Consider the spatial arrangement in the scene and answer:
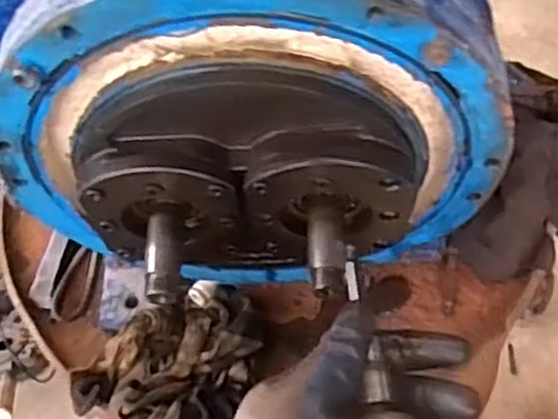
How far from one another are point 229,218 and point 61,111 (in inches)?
5.42

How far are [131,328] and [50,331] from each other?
0.350 feet

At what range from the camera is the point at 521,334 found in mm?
1632

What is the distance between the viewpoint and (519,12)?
200.3cm

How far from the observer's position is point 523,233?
738mm

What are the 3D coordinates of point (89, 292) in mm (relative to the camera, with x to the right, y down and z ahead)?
(-194, 85, 771)

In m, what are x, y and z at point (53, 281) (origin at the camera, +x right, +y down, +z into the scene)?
(-0.230, 0.074, 0.765)

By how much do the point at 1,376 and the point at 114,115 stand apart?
46.27 inches

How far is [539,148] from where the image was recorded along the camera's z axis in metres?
0.731

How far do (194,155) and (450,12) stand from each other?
176 millimetres

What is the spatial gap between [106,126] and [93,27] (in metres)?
0.075

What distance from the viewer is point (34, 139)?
51.9 cm

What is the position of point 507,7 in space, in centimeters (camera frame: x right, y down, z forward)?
(57.1, -50.5, 199.5)

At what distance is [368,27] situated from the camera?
0.428 meters

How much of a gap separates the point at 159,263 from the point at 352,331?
0.515ft

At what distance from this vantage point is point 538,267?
0.716 m

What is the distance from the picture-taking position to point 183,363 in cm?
68.7

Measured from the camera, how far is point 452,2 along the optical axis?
444mm

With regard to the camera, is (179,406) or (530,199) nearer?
(179,406)
